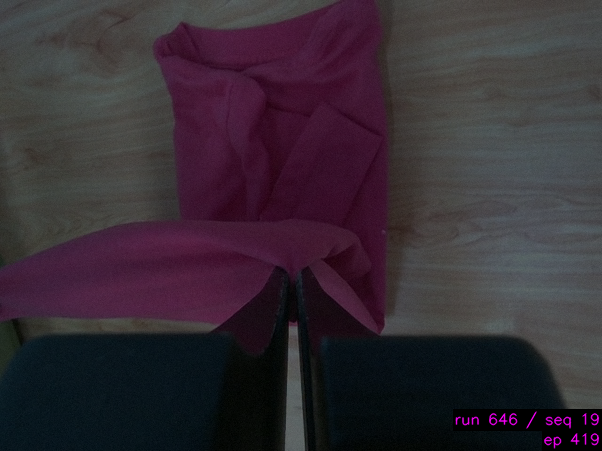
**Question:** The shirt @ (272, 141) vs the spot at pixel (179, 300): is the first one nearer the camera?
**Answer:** no

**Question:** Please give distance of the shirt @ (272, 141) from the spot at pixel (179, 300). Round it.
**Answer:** My estimate is 15 cm.

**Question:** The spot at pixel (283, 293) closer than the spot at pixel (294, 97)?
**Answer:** yes

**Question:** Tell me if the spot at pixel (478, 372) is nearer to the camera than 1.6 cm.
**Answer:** no

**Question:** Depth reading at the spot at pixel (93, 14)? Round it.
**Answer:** The spot at pixel (93, 14) sits about 33 cm away.

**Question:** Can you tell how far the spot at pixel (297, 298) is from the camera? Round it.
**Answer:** The spot at pixel (297, 298) sits about 10 cm away.

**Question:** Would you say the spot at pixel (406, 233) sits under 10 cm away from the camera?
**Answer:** no

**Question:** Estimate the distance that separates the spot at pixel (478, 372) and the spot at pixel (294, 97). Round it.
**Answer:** Looks like 25 cm.

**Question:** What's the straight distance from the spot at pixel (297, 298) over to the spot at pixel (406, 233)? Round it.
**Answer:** Approximately 18 cm.

